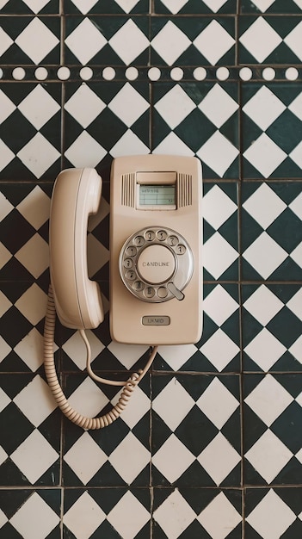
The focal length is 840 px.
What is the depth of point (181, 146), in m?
1.178
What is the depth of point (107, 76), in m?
1.181
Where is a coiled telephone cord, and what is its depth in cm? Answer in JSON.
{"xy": [58, 387], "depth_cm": 115.2}
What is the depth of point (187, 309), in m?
1.108
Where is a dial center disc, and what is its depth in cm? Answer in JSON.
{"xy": [156, 264], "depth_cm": 108.3}
